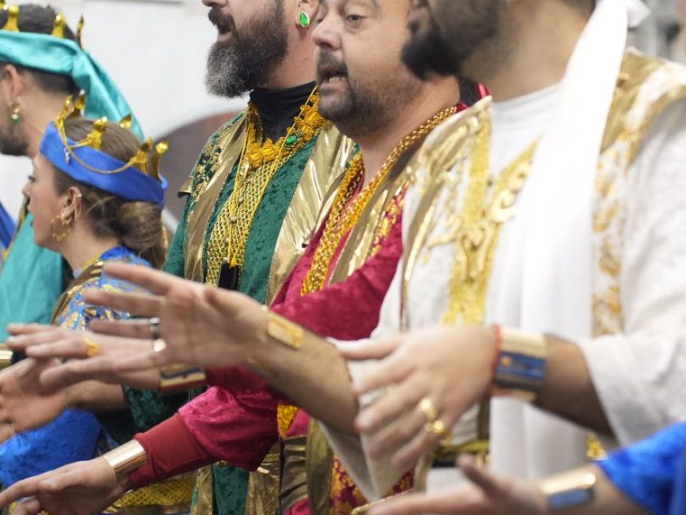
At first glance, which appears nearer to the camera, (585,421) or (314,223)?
(585,421)

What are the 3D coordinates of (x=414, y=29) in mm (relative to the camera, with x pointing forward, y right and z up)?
(2536, 111, 354)

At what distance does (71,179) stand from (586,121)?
2.43m

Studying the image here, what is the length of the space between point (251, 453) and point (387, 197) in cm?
74

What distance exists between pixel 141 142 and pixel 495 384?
280cm

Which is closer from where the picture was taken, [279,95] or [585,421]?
[585,421]

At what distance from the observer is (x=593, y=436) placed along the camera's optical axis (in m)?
2.16

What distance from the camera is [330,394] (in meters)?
2.26

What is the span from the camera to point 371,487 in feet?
8.06

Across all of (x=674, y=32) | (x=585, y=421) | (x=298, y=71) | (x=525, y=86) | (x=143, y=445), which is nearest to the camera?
(x=585, y=421)

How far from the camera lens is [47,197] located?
4434mm

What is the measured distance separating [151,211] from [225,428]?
3.78ft

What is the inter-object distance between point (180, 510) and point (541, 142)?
84.0 inches

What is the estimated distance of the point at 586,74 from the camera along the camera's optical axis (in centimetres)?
229

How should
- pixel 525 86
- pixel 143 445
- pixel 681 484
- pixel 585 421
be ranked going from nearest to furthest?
pixel 681 484, pixel 585 421, pixel 525 86, pixel 143 445

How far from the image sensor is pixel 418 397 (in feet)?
6.03

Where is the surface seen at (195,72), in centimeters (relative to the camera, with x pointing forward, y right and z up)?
(737, -66, 83)

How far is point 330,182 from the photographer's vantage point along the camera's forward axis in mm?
3822

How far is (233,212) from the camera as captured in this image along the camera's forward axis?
4.07 metres

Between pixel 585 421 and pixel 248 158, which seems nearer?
pixel 585 421

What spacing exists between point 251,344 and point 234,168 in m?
2.08

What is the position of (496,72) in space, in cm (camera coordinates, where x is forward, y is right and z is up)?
(248, 23, 28)

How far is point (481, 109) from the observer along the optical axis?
2.62 meters
